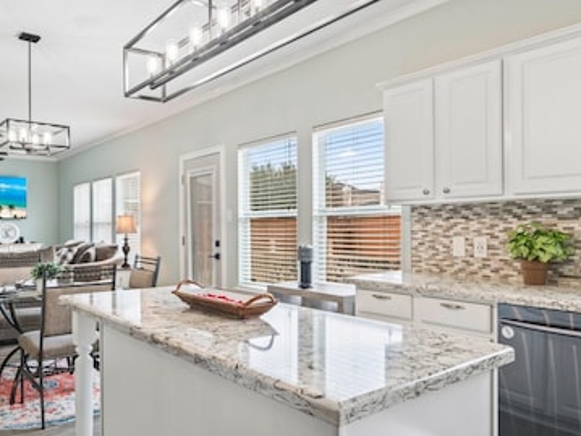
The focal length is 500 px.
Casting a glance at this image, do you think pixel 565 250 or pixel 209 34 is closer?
pixel 209 34

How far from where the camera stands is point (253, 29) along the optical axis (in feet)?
5.71

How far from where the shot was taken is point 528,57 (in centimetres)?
264

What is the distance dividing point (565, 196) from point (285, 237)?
242cm

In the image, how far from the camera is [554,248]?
8.80ft

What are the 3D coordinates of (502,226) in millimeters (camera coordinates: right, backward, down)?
(1200, -3057, 50)

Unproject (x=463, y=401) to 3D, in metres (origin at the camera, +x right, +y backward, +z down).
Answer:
(0.40, -1.24, 0.43)

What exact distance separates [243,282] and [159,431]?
350cm

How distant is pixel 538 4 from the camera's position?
2.93 meters

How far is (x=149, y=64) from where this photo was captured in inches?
90.6

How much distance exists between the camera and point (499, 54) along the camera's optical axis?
274cm

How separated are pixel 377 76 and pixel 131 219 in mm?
4208

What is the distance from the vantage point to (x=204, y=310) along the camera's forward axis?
5.69ft

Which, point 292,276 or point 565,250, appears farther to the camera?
point 292,276

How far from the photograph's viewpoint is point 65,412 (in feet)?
10.2

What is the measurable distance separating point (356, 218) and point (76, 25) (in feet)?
8.23

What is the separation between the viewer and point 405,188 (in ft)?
10.4

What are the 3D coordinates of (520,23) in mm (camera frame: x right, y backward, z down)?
(1260, -2994, -1078)

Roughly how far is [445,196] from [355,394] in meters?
2.24

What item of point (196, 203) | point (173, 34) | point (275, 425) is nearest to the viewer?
point (275, 425)

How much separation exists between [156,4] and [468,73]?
1.98 metres

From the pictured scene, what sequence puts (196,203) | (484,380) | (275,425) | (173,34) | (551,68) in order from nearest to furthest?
(275,425) → (484,380) → (551,68) → (173,34) → (196,203)

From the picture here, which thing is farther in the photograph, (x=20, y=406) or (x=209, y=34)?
(x=20, y=406)
